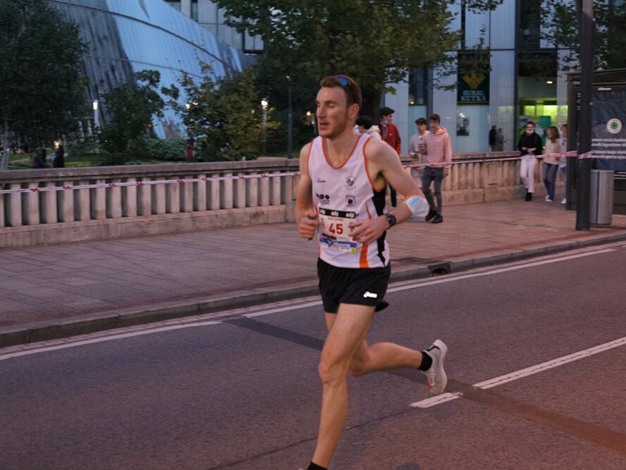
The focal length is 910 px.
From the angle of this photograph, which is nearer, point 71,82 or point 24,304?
point 24,304

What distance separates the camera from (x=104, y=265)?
36.4 ft

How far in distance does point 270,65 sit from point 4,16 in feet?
35.7

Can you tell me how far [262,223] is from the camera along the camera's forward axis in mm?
15684

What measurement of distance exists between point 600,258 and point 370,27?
33.0 ft

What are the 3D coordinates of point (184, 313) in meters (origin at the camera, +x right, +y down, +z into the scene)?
(-1.23, 0.76, 8.73)

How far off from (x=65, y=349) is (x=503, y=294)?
470cm

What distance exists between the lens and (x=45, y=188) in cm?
1280

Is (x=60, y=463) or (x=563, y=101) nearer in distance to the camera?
(x=60, y=463)

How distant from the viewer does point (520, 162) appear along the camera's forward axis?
21.3m

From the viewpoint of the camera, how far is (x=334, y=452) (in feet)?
15.9

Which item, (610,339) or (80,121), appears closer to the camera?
(610,339)

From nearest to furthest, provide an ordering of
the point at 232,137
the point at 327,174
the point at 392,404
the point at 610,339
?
the point at 327,174, the point at 392,404, the point at 610,339, the point at 232,137

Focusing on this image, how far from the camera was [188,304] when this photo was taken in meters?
8.77

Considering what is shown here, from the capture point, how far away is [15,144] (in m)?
30.2

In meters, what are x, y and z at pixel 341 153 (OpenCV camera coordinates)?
(0.14, -0.41, 4.56)

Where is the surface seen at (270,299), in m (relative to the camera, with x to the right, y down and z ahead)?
(-0.44, 0.67, 9.41)

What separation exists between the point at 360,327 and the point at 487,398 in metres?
1.75

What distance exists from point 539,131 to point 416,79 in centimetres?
672

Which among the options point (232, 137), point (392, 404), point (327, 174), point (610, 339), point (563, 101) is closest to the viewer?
point (327, 174)

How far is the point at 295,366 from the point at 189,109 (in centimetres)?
1120

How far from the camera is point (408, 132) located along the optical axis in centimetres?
4554

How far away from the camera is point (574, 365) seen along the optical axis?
6673mm
